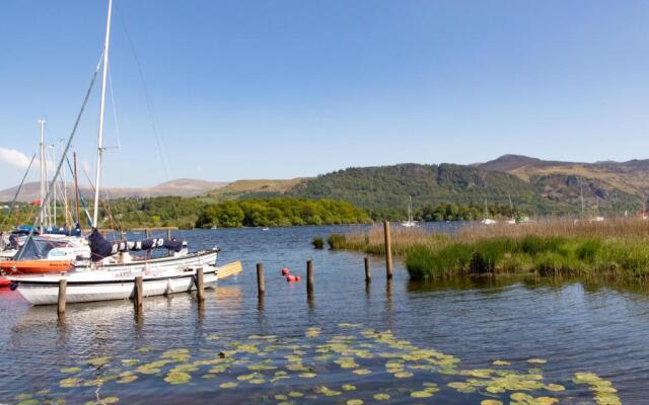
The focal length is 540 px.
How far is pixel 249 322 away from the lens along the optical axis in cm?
1908

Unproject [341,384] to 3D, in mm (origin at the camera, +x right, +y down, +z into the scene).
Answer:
(350, 3805, 11305)

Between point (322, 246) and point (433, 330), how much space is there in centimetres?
4944

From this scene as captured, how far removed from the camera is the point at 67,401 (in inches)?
434

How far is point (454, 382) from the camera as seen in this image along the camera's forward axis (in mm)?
11141

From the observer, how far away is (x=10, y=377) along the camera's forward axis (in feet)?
43.1

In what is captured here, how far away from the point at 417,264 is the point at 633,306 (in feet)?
37.9

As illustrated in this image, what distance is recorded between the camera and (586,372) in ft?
38.3

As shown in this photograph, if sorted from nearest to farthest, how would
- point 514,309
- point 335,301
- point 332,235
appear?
point 514,309 → point 335,301 → point 332,235

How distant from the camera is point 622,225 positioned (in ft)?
104

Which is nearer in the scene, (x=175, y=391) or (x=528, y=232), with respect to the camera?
(x=175, y=391)

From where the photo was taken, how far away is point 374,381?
11430mm

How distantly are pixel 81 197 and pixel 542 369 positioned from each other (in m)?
44.3

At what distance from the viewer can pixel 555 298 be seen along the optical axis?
21.2 m

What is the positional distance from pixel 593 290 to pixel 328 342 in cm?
1333

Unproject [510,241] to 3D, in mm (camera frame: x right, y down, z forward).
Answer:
(10829, 2272, 31469)

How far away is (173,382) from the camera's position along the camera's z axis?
11805 millimetres

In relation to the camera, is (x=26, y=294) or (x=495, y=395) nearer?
(x=495, y=395)

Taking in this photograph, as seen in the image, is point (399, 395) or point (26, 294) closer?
point (399, 395)

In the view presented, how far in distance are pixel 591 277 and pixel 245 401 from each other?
68.6 feet

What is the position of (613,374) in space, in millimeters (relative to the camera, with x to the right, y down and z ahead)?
(6082, 3623, 11398)

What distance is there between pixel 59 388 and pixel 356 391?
6623 mm

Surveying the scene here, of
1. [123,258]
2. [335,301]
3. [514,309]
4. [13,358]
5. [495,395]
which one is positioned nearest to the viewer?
[495,395]
